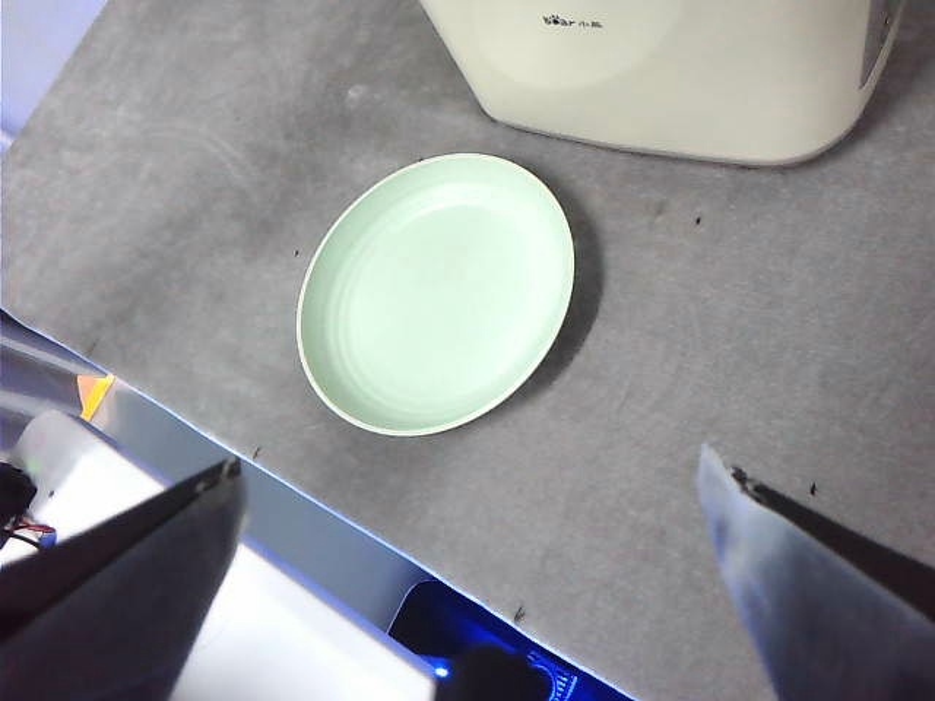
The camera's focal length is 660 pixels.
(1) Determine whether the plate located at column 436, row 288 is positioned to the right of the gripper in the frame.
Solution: no
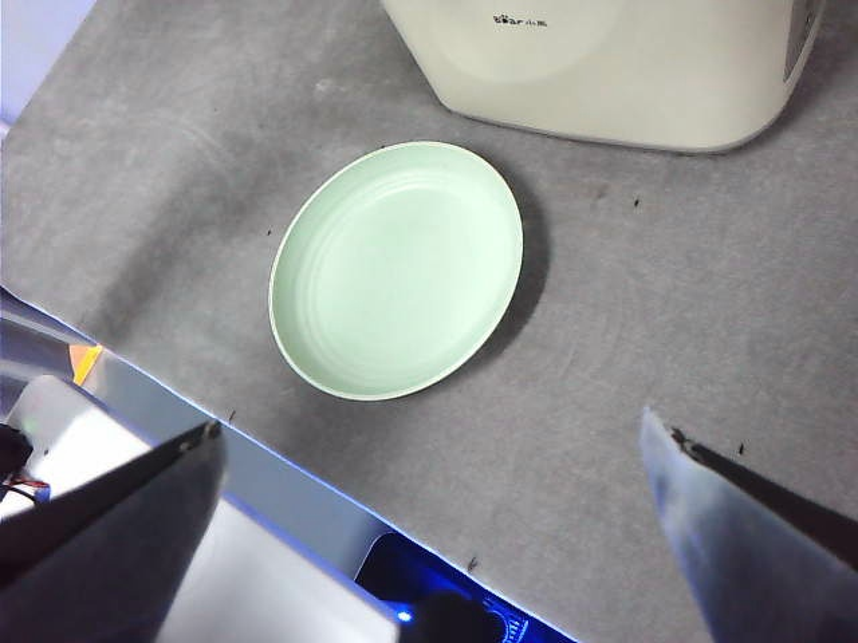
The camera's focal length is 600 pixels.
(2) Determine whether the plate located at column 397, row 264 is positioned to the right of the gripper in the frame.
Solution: no
